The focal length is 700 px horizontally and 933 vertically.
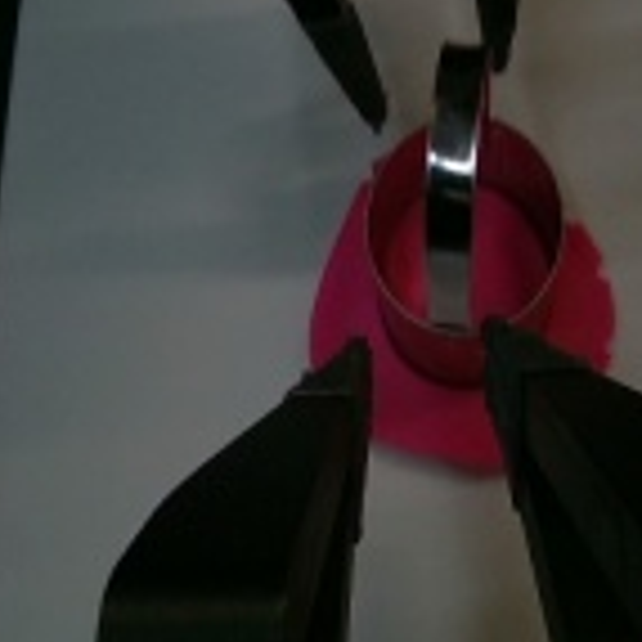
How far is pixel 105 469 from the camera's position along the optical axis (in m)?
0.235

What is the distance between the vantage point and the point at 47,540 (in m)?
0.231

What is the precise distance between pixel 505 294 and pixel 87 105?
0.179 meters

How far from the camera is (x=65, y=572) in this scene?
0.226 meters

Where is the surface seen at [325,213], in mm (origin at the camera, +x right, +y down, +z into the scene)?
(2, -29, 250)

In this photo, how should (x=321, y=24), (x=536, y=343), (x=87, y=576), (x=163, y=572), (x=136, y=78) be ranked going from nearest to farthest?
(x=163, y=572)
(x=536, y=343)
(x=321, y=24)
(x=87, y=576)
(x=136, y=78)

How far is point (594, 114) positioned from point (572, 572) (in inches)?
6.58

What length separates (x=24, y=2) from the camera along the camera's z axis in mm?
316

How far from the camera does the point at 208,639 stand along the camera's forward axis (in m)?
0.074

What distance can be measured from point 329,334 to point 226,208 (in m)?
0.061

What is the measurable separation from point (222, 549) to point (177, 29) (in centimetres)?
24.5

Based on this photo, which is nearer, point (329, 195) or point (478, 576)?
point (478, 576)

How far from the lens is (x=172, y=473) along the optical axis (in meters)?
0.229

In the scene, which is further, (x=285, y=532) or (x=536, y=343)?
(x=536, y=343)

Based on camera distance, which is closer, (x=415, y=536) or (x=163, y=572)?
(x=163, y=572)

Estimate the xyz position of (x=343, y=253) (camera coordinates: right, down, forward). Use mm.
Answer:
(8, -17, 233)

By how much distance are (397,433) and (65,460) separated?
108mm

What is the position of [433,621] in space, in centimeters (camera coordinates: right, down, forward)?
(3.2, 6.3, 19.8)

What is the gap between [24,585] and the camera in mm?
228

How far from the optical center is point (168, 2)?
30.0 centimetres

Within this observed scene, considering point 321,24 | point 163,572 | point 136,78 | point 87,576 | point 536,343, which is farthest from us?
point 136,78

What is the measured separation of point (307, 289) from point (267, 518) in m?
0.158

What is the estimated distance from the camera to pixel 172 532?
0.084 meters
